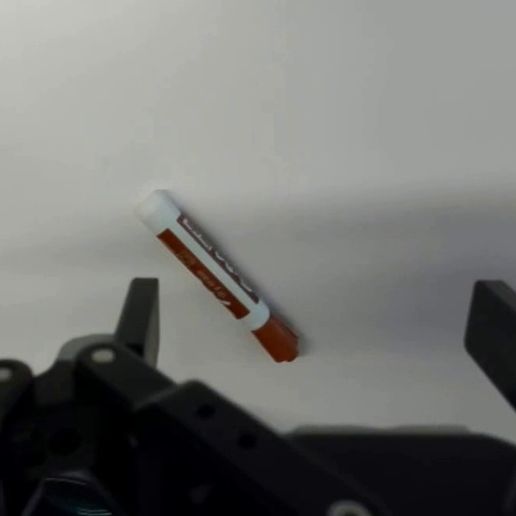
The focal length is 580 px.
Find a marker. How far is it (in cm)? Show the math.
Location: (171, 226)
Edges: (146, 198), (294, 358)
Span in the image = sqrt((294 - 146)^2 + (358 - 198)^2) = 218 px
Actual span: about 11.7 cm
Depth = focal length * actual span / span in the image = 580 * 11.7 / 218 = 31.1 cm
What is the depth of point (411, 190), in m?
0.299
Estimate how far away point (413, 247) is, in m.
0.308
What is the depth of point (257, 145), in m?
0.292
